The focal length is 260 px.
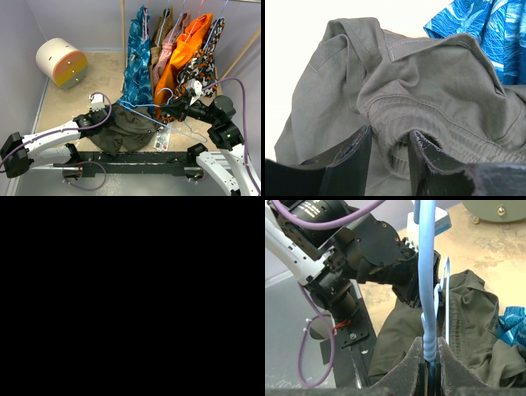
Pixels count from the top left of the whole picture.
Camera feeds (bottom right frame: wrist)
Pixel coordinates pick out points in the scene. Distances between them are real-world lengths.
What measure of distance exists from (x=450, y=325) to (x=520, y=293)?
191mm

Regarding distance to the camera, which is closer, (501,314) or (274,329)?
(501,314)

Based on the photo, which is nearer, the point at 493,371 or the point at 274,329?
the point at 493,371

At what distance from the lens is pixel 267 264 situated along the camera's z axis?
842mm

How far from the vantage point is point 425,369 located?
0.312 feet

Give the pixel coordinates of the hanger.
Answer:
[427, 256]

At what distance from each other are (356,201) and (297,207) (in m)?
0.48

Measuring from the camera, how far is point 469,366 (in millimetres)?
407

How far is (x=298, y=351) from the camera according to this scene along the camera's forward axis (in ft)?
2.10

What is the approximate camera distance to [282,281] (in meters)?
0.85

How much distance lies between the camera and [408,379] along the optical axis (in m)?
0.08

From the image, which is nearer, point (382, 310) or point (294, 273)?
point (294, 273)

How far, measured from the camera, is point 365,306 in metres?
0.67

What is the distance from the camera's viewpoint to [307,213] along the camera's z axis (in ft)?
1.12

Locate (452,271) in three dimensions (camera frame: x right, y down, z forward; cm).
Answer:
(14.3, -6.6, 64.7)

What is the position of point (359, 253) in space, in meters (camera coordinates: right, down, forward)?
(-0.040, -0.050, 0.310)

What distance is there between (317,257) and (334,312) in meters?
0.27

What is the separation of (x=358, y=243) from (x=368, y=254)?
0.052ft
